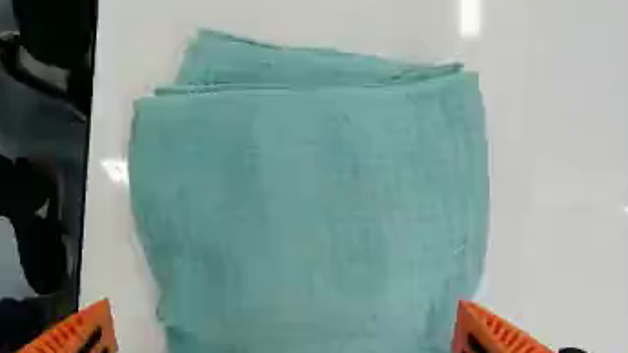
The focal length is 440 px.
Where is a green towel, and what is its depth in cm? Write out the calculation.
Location: (310, 181)
Endpoints: (157, 281), (477, 281)
Size in the image = 477 − 157 = 320 px
Actual size ≈ 16.8 cm
Distance = focal length × actual size ÷ size in the image = 440 × 16.8 ÷ 320 = 23.1 cm
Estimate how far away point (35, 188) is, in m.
0.83
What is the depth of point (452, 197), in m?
0.23
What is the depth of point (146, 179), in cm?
22.4
